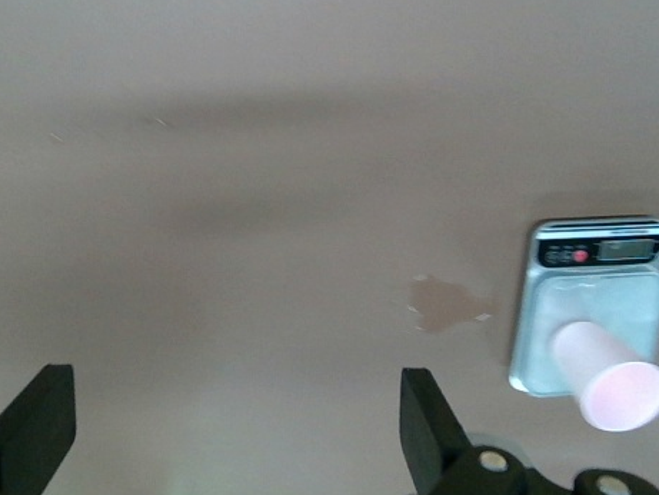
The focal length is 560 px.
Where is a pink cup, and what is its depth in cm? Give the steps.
Position in the image: (621, 389)
Opposite edges: (582, 411), (626, 346)
Apparent size = sqrt((626 - 582)^2 + (411 - 346)^2) = 78 px
Actual size ≈ 7.4 cm
Depth = focal length * actual size / apparent size = 560 * 7.4 / 78 = 53.1 cm
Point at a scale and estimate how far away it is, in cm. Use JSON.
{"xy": [592, 271], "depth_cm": 56.7}
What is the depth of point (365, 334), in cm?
59.5
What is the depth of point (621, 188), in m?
0.57
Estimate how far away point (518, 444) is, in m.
0.66
